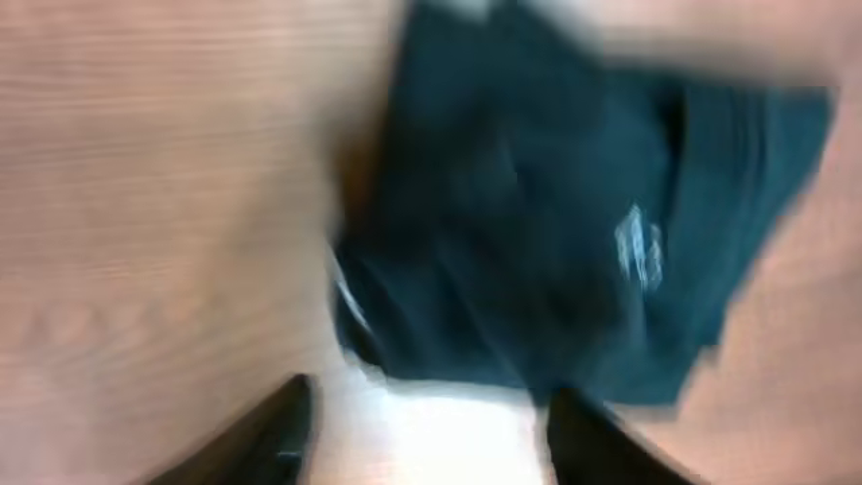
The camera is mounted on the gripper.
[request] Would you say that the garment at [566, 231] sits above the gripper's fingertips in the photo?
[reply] yes
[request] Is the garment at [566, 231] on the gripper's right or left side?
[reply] right
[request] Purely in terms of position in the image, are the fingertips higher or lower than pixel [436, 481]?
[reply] higher
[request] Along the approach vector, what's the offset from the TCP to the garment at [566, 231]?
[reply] approx. 9.1 cm
